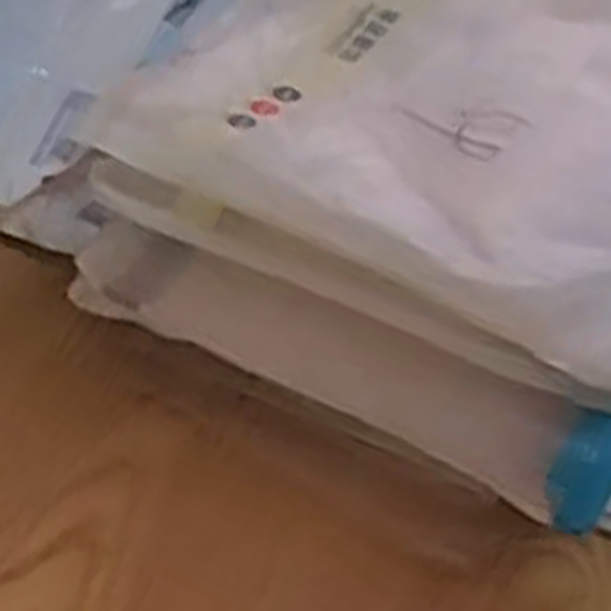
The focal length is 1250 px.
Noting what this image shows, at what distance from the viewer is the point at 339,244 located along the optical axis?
0.498 meters

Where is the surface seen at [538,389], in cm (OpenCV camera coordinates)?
(9.1, 3.3, 49.4)

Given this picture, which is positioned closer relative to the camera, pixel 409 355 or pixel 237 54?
pixel 409 355

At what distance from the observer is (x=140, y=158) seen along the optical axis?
51.6 centimetres

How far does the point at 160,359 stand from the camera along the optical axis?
1.832ft

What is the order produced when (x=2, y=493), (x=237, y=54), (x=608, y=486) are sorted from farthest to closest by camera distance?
(x=237, y=54) → (x=2, y=493) → (x=608, y=486)

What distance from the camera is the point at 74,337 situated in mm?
573

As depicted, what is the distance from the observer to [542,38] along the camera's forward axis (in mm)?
613

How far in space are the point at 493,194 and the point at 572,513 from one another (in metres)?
0.136

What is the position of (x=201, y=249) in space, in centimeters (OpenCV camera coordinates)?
(-4.5, -2.3, 54.7)

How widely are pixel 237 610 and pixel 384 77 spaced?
0.256 meters

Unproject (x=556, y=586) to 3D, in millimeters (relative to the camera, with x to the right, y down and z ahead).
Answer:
(98, 110, 483)

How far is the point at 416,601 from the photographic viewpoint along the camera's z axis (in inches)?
18.94

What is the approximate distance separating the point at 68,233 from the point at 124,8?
107mm

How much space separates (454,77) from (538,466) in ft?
0.651

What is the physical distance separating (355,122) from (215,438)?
152mm

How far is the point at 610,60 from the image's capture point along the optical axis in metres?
0.598

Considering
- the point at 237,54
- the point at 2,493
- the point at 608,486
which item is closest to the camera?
the point at 608,486

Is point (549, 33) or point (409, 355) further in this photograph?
point (549, 33)

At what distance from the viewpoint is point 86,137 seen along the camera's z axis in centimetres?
53.7

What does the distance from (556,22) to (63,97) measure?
234 mm

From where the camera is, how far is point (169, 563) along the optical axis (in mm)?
501

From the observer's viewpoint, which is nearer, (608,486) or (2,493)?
(608,486)
